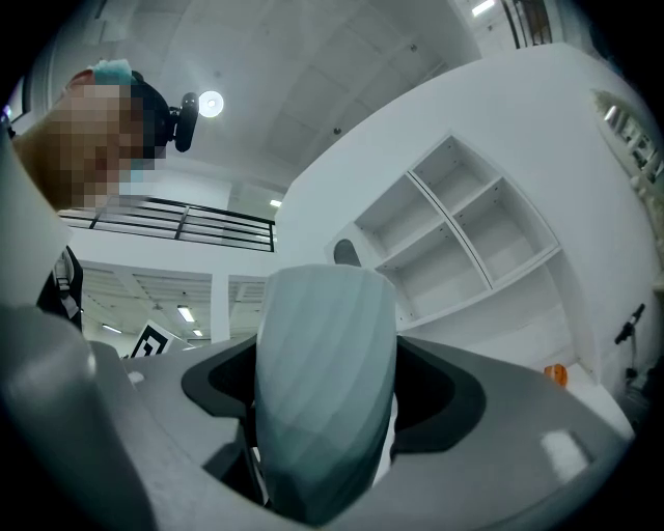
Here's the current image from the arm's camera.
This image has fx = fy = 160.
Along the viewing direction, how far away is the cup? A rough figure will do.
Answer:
61 mm.
